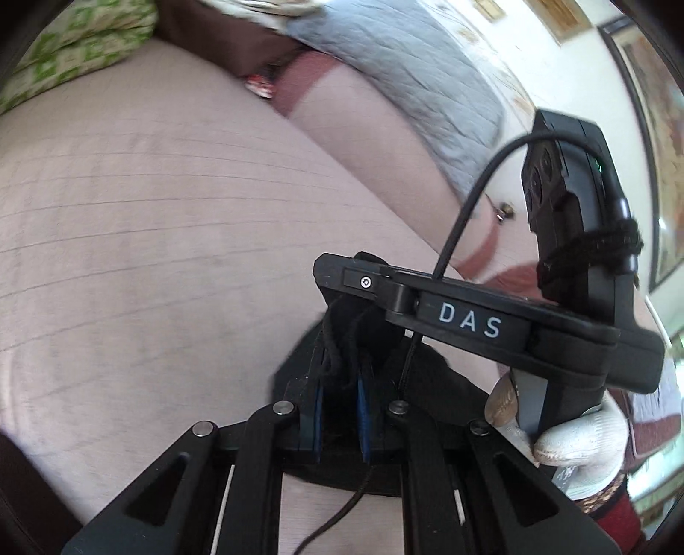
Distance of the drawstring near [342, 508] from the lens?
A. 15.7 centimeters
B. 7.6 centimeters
A
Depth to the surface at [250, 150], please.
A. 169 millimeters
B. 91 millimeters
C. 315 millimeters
C
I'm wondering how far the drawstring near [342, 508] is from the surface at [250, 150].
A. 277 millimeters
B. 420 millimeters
B
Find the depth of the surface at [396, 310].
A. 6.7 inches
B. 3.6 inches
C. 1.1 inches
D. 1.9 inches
B
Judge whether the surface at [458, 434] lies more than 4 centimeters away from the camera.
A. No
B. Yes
B
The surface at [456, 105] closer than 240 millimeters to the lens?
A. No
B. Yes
A
